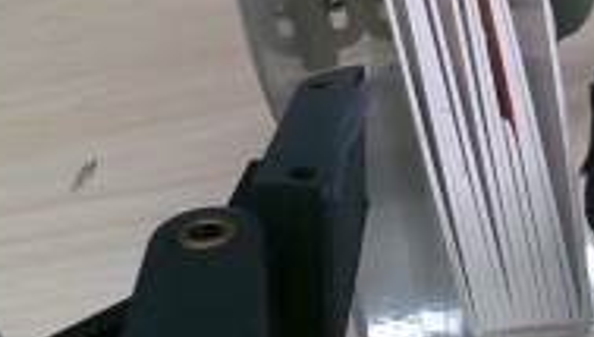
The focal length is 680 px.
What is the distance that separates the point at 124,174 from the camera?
0.286 m

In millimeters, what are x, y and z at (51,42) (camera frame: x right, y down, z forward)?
(-114, -61, 344)

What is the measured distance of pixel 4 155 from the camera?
0.303 metres

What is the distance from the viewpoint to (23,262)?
0.268 metres

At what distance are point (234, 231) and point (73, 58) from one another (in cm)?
28.4

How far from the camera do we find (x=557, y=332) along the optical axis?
94 millimetres

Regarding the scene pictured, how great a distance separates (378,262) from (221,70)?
122 mm

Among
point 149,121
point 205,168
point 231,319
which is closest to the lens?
point 231,319

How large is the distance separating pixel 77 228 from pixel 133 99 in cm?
6.5

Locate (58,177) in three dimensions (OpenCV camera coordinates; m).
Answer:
(-0.091, 0.003, 0.290)

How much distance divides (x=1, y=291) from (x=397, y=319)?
0.452ft

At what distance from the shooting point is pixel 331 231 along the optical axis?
0.255 ft

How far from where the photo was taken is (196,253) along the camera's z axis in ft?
0.233

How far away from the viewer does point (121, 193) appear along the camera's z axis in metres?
0.280

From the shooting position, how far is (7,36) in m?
0.352

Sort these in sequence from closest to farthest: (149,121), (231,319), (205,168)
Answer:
(231,319)
(205,168)
(149,121)

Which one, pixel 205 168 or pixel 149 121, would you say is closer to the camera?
pixel 205 168

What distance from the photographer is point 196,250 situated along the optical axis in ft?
0.235

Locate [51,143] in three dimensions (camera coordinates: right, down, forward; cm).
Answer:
(-9.8, -1.1, 30.3)

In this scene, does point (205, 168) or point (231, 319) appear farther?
point (205, 168)
